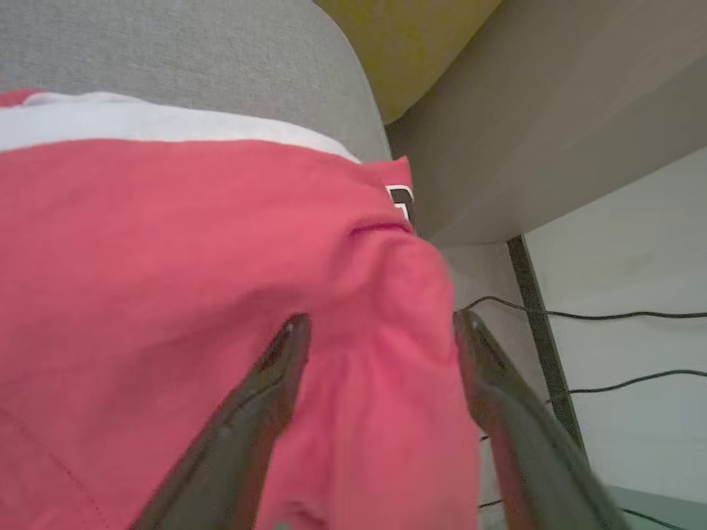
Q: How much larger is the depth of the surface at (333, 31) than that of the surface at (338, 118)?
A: Along the optical axis, the surface at (333, 31) is offset behind the surface at (338, 118) by 4.4 cm.
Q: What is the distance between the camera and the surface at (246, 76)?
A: The camera is separated from the surface at (246, 76) by 23.6 cm.
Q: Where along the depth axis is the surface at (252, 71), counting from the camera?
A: Looking through the camera, the surface at (252, 71) is about 24.0 cm away.
